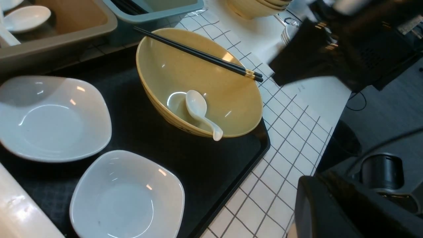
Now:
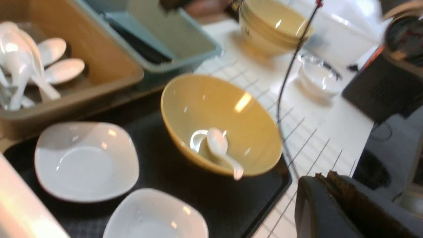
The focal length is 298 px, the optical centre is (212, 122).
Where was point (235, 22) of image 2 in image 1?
out of view
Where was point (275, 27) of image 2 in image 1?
out of view
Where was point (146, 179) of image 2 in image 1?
[120, 140]
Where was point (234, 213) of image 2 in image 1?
[212, 176]
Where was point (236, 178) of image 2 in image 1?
[215, 139]
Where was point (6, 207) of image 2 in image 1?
out of view
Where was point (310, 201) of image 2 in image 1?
on the gripper
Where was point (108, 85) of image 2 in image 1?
[76, 34]
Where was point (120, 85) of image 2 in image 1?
[89, 35]
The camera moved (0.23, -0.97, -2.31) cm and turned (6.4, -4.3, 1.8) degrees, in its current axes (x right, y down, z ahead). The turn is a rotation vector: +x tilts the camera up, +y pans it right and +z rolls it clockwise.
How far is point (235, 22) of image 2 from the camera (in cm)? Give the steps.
In image 1: out of view, so can't triangulate
Estimated depth ~ 104.7 cm
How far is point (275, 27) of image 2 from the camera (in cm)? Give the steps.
In image 1: out of view, so can't triangulate
Estimated depth ~ 83.2 cm
